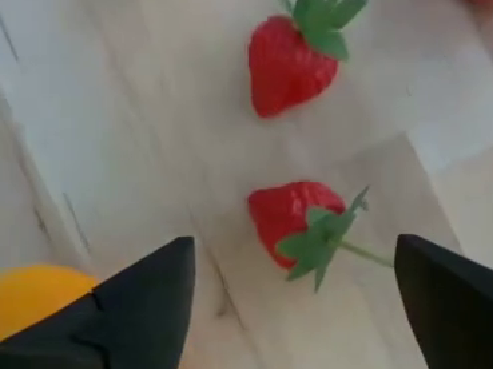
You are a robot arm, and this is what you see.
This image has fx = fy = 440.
Can you tell me the distance from the gripper's fingers to the strawberry at [301, 229]?
1.2 in
